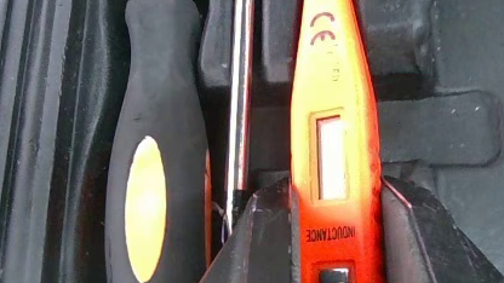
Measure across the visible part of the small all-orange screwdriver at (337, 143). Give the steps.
Actual span ≈ 1.8 cm
Edge pixels: (291, 146), (379, 141)
Span in pixels = sqrt((379 - 291)^2 + (146 - 141)^2) = 88 px
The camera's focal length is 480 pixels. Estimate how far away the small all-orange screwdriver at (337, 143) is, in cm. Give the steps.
Distance from the camera = focal length * actual span / span in pixels = 480 * 1.8 / 88 = 9.8 cm
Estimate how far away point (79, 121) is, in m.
0.12
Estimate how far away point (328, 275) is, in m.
0.09
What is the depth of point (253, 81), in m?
0.12
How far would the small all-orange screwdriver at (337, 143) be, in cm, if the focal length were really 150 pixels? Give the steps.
Distance from the camera = focal length * actual span / span in pixels = 150 * 1.8 / 88 = 3.1 cm
